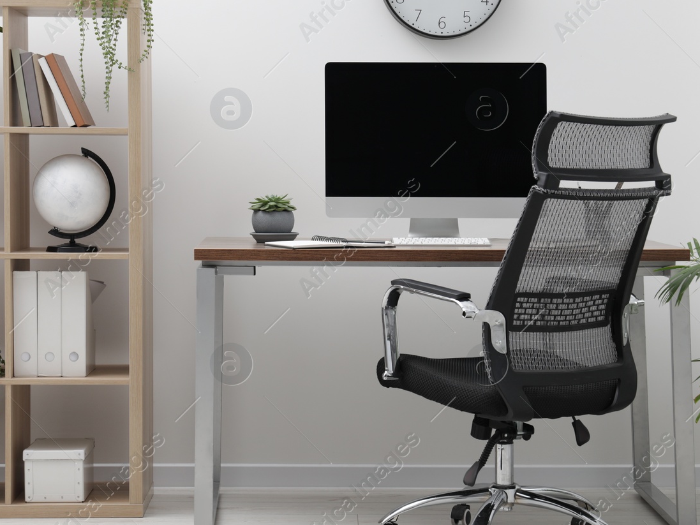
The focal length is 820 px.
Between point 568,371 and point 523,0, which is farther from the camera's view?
point 523,0

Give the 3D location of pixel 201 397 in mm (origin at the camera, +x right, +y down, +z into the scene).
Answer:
(-449, 408, 2511)

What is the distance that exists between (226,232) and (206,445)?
35.5 inches

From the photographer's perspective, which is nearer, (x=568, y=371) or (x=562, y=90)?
(x=568, y=371)

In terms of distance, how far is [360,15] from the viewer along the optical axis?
3.09m

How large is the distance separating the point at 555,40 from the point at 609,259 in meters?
1.21

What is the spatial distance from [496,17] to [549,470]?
1.74 m

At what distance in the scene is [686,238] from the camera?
315cm

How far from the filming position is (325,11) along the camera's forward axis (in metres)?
3.08

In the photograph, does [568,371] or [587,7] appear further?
[587,7]

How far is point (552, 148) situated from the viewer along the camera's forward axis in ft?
6.86

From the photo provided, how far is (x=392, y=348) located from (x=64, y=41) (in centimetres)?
175

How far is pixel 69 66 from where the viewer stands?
304cm

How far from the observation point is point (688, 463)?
8.48 feet

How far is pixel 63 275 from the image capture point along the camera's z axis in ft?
9.20

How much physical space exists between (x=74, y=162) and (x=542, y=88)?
5.30ft

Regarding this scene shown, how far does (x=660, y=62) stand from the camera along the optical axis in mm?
3097

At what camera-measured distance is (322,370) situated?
10.4 feet

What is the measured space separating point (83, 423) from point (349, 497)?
1.04 meters

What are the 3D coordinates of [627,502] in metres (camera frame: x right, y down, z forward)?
(1.00, 0.86, 2.98)

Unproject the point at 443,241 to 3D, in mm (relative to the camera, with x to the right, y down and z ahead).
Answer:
(310, -70, 2707)
